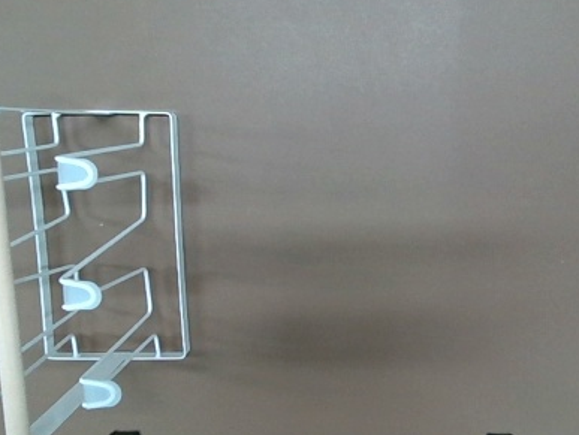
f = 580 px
Less than 1 m between the lens and the surface at (x=273, y=15)? Yes or no?
yes

Estimate the camera's range to the surface at (x=322, y=374). Answer in meters. Tell me briefly.
Close to 0.543 m.

Distance, the surface at (x=75, y=93) to the surface at (x=389, y=178), in meters? Answer in a sentence.
It comes to 0.282 m.

how far away is the surface at (x=389, y=178) from the camera in this shot
Answer in meters. Tell me briefly.
0.504 m.

Find the distance between the surface at (x=322, y=374) and the surface at (x=307, y=235). Answer in meters. Answer in a sentence.
It comes to 0.134 m.

Report the depth value at the surface at (x=385, y=229). Answer in meters. Tell me briefly.
0.512 m from the camera.

Camera-to-surface at (x=75, y=93) range, in meters? Answer in a sentence.
I'd say 0.523 m.

